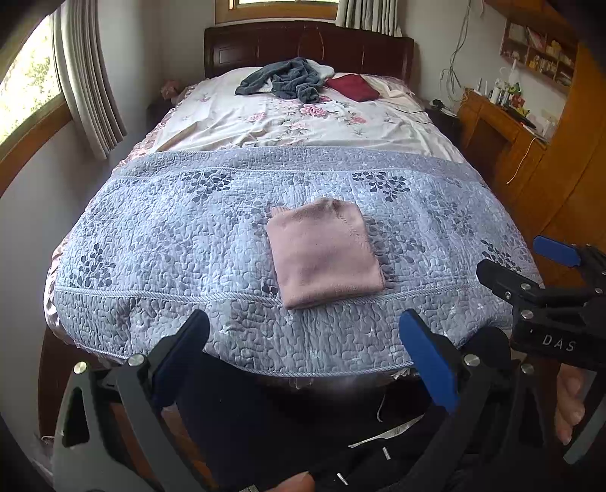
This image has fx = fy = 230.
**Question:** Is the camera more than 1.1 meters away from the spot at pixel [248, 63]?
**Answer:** Yes.

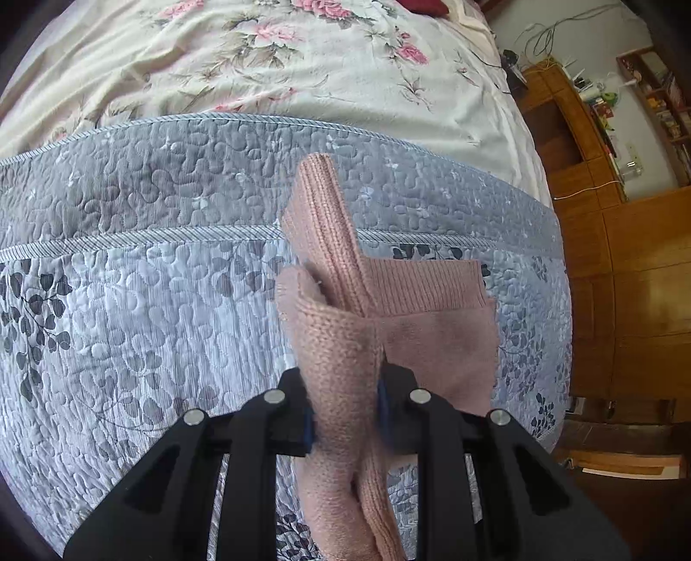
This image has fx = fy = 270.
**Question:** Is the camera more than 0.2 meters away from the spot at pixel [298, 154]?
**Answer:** Yes.

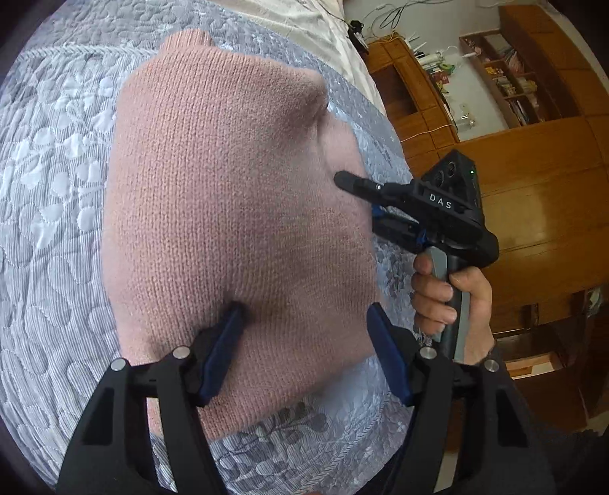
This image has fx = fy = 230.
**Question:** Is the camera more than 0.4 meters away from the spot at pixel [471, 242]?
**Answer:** No.

